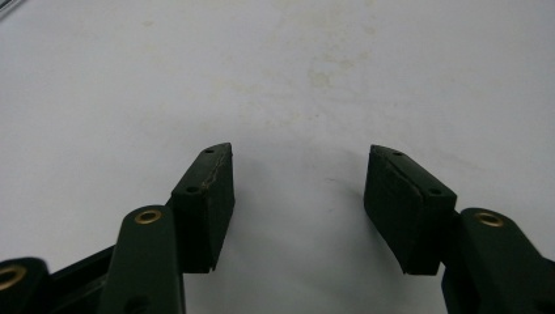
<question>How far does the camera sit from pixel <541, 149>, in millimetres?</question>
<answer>around 129 mm</answer>
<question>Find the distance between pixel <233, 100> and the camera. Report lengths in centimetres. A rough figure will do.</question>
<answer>around 14 cm</answer>
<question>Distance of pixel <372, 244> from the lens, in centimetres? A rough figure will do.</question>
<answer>around 11 cm</answer>
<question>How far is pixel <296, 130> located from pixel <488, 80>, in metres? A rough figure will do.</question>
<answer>around 0.11 m</answer>
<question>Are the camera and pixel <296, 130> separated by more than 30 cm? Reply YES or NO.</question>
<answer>NO</answer>
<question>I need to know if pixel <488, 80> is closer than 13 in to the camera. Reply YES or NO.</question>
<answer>YES</answer>
